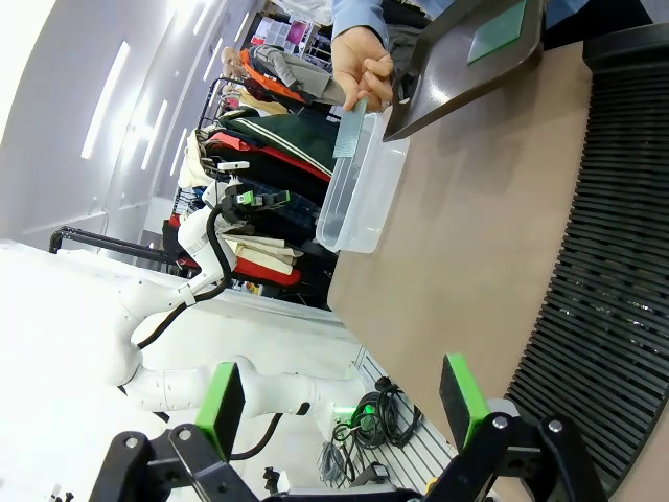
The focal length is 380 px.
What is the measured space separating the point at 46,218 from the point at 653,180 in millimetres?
3222

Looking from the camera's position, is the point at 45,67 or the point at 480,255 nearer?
the point at 480,255

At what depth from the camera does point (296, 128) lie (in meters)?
1.86

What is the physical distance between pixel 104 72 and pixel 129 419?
106.51 inches

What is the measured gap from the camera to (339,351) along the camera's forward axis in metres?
2.18

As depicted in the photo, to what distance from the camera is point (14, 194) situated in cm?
168.9

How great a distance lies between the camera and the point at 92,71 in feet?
7.42

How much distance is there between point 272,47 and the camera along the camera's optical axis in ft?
9.84

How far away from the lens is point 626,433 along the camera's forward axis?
0.739ft

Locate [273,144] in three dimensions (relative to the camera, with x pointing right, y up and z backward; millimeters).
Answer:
(-318, 593, -1863)

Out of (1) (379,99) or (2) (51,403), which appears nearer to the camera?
(1) (379,99)

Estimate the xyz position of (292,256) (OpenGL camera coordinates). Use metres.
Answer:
(-0.244, 0.019, -2.130)

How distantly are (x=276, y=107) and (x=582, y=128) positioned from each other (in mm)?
3579

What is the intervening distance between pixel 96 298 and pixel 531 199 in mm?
1992

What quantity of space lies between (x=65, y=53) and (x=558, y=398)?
2869 millimetres

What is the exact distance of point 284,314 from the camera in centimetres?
219.9

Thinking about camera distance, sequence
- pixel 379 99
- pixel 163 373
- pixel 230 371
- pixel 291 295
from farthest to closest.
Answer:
pixel 291 295 → pixel 163 373 → pixel 379 99 → pixel 230 371

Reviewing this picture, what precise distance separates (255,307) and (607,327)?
204.3 centimetres

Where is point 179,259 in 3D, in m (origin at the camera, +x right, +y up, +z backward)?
(-0.934, 0.001, -2.129)

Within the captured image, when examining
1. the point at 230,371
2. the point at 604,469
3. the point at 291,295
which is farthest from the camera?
the point at 291,295

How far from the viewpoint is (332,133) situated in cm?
195.4

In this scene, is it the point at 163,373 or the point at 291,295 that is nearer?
the point at 163,373

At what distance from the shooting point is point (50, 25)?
141.8cm
